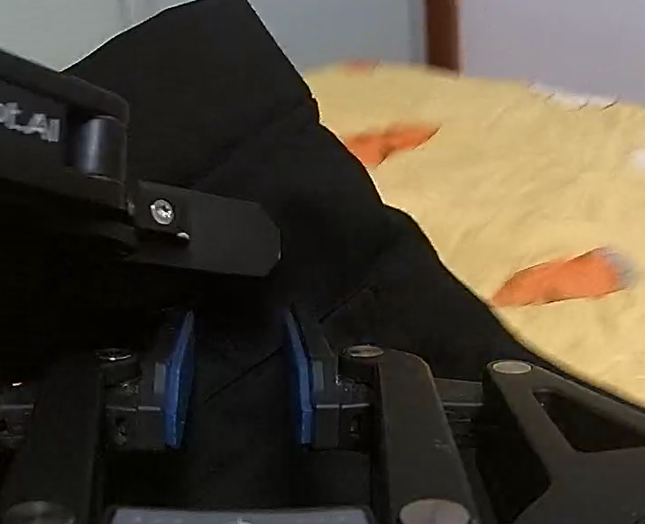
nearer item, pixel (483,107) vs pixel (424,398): Pixel (424,398).
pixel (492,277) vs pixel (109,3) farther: Pixel (109,3).
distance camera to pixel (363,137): 642 millimetres.
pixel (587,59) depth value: 1333 millimetres.
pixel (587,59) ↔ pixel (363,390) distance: 1425 millimetres.
